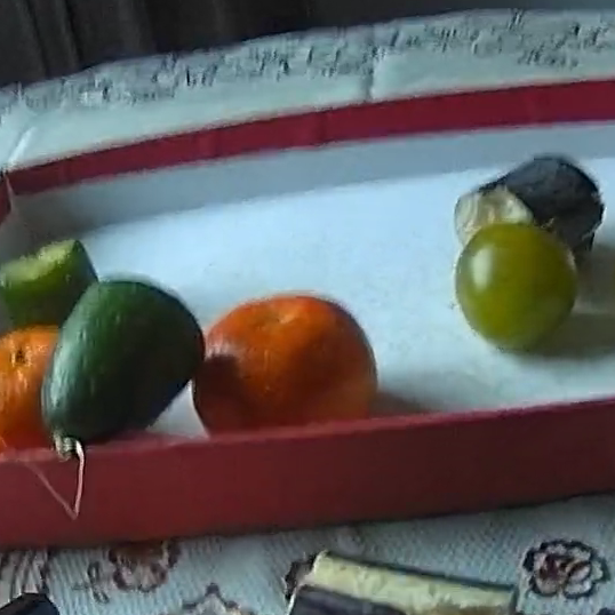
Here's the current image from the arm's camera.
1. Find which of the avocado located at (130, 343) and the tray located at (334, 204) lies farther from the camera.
the tray
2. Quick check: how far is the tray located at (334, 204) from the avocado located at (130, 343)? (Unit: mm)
~156 millimeters
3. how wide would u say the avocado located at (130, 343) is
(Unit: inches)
~1.1 inches
